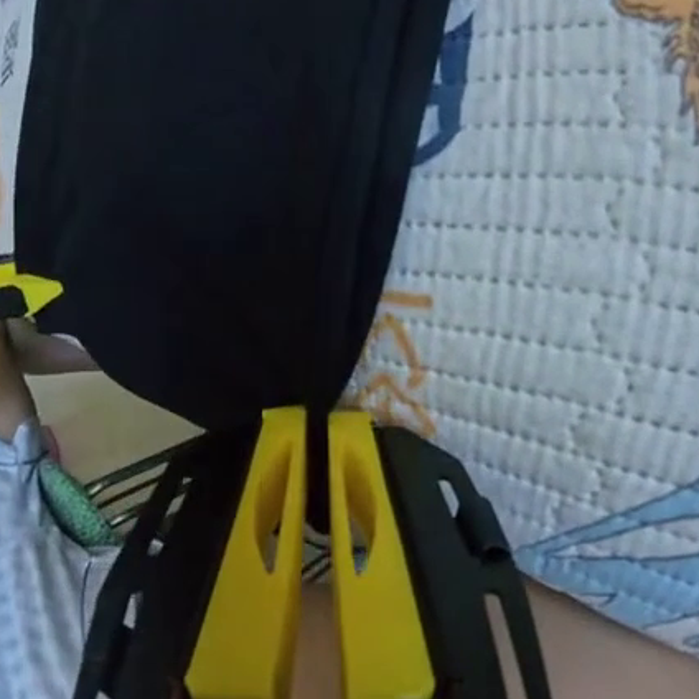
What is the distance between the camera and point x=482, y=399? A rough figure will do. Say it as you would aloud.
Eleven centimetres
How far away from the viewer does point x=632, y=157 sit? A rough figure will do. Say it as you would aloud.
Eight centimetres
depth from camera for point x=673, y=645
A rough figure will do. Say it as you would aloud.
Nine centimetres
Looking at this photo, what's the depth of point x=411, y=304? A rough figure will do. Say it as you would aloud.
Eleven centimetres
Say the depth of point x=421, y=297. A rough figure will do. Say it as you would aloud.
Eleven centimetres
What distance is there between point x=673, y=645 and point x=244, y=70? A rough figure will do. Say it as you would aloud.
Twenty-one centimetres
